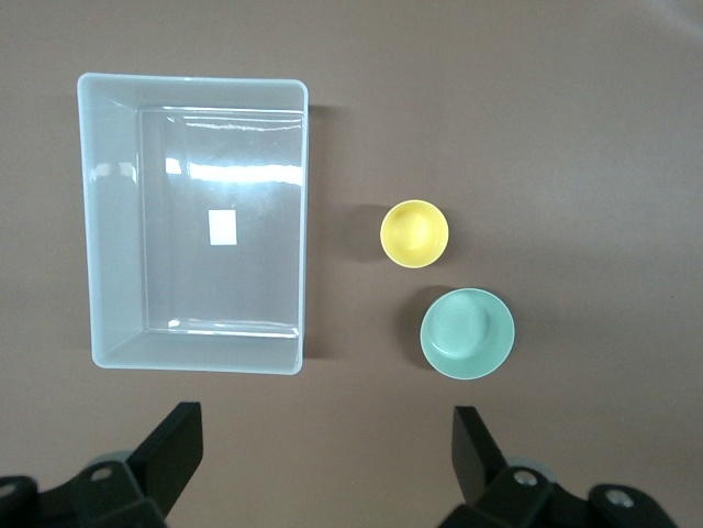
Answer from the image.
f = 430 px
### depth of the pale mint-green bowl
[millimeters] Just the number.
582

### What's the pale mint-green bowl's width (millimeters)? Just the number.
120

### Straight-line distance, the yellow cup at [413, 228] to the small white label at [223, 220] (millimeters)? Just the number.
249

